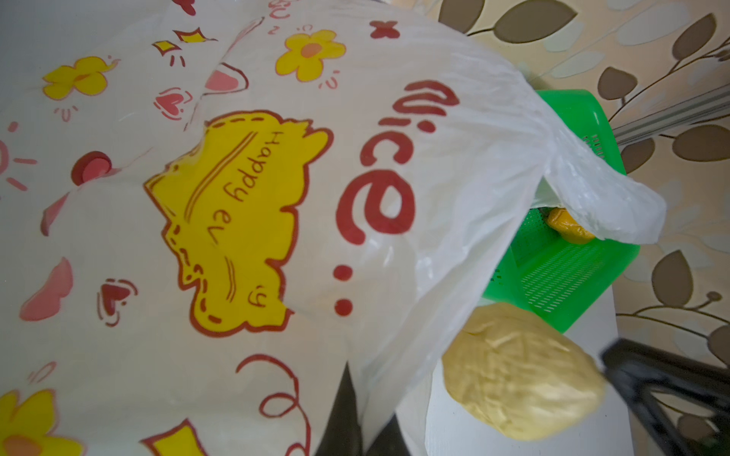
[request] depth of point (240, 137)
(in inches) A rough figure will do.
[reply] 5 inches.
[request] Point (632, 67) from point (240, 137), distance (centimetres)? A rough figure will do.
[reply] 69 centimetres.
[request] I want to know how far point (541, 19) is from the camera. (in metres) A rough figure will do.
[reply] 0.40 metres.
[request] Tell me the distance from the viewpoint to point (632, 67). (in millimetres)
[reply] 466 millimetres.
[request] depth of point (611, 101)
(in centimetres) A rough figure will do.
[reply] 54 centimetres.
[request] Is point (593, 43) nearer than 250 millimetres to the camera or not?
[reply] No.
